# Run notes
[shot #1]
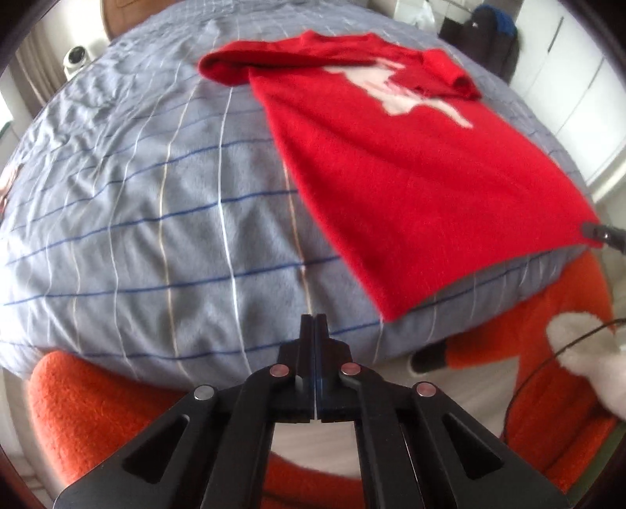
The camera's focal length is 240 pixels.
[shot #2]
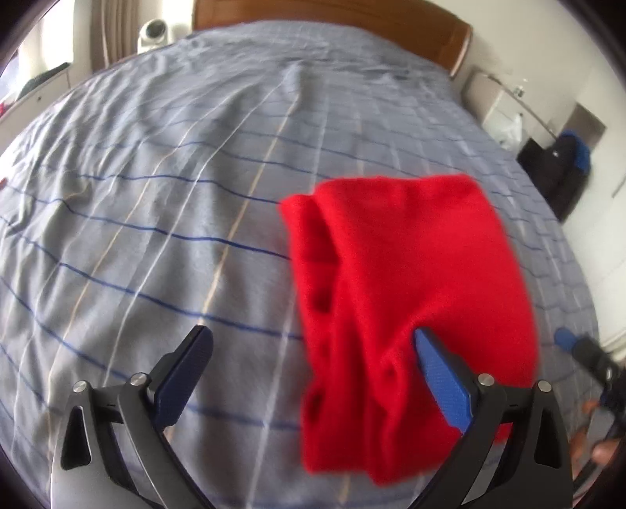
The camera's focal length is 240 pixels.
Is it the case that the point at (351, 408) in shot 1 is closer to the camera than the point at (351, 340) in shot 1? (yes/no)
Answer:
yes
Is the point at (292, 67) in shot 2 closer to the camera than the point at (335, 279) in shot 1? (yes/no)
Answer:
no
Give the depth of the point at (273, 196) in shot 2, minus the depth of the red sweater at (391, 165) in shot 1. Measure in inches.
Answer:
1.2 inches
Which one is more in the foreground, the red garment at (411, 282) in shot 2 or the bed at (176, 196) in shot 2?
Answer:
the red garment
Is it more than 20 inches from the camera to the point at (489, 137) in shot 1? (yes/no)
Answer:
no
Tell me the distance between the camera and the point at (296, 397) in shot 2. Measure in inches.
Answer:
4.6 inches
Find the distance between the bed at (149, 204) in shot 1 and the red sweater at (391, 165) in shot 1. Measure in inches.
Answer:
7.5 inches
